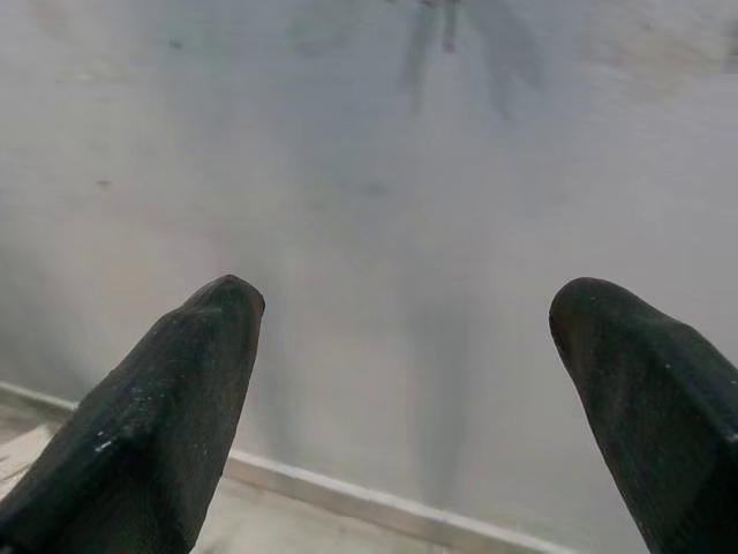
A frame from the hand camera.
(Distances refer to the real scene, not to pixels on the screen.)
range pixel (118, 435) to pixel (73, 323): 101.5 cm.
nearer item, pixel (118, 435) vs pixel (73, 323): Pixel (118, 435).
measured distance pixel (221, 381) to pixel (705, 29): 45.7 cm.
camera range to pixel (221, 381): 7.9 cm.
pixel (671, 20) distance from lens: 36.9 cm.
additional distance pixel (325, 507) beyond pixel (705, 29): 56.0 cm.
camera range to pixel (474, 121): 45.6 cm.
